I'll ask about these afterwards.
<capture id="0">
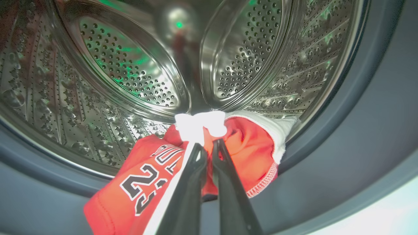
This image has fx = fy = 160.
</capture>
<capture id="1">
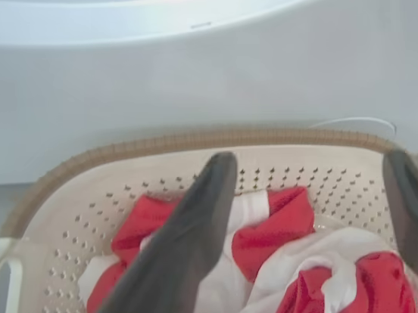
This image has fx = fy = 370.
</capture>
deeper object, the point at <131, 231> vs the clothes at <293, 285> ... point at <131, 231>
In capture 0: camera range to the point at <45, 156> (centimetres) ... 17.2
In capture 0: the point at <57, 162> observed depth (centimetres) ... 18.3
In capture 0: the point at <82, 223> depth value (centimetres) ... 15.5
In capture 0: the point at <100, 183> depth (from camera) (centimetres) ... 20.2
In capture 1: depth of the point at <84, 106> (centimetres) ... 24.8
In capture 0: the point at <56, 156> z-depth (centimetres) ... 18.5
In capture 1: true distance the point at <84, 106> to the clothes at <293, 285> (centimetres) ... 18.1
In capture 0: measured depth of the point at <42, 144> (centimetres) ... 17.8
